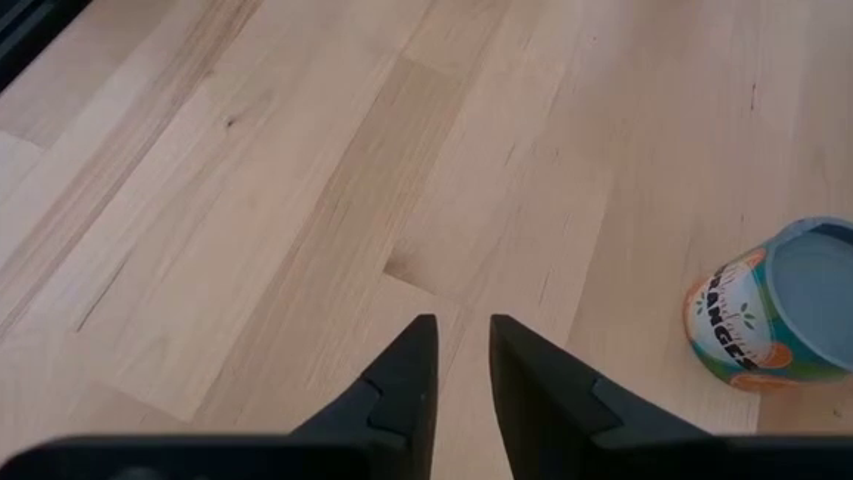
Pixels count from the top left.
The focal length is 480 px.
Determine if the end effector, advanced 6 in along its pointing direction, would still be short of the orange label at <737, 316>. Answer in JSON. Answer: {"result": false}
